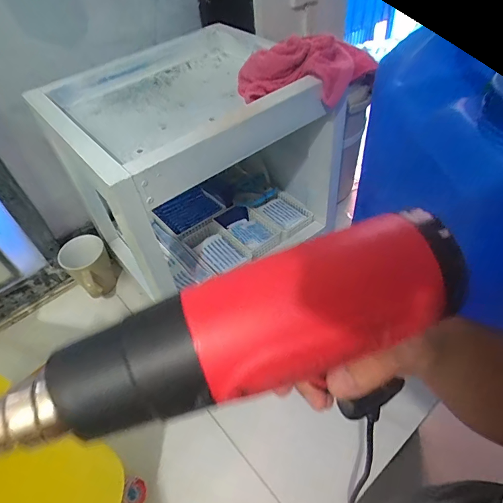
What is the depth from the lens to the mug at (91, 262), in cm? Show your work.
Opposite edges: (66, 242), (114, 289)
True size parallel to the image plane ≈ 12.7 cm
Size in pixels = √((114 - 66)² + (289 - 242)²) = 67 px
Focal length ≈ 380 px
Distance from the camera = focal length · true size / size in pixels = 380 · 12.7 / 67 = 72.0 cm
